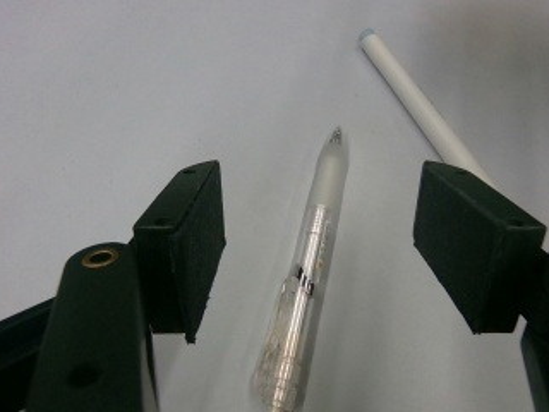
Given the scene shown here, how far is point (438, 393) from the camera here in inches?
5.48

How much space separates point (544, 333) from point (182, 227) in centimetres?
7.3

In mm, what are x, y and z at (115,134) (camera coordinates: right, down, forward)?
(-92, -42, 222)

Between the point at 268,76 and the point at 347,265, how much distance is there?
0.135 meters

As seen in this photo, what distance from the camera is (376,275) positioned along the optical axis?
166mm

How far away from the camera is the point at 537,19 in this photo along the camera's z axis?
0.816 feet

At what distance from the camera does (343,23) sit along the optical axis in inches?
10.23

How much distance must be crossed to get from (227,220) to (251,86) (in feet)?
0.312

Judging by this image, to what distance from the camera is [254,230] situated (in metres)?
0.182

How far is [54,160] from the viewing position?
21.5cm

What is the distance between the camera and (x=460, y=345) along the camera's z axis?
0.147 meters

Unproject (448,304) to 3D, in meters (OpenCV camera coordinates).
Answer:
(0.075, 0.042, 0.156)

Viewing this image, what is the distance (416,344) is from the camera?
0.490 ft

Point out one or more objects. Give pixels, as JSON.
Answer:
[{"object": "clear pen", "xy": [307, 284]}]

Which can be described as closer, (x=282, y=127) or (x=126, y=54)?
(x=282, y=127)

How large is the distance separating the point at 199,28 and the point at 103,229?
16.2 cm

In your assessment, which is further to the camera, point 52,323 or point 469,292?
point 469,292

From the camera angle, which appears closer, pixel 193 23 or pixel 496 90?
pixel 496 90
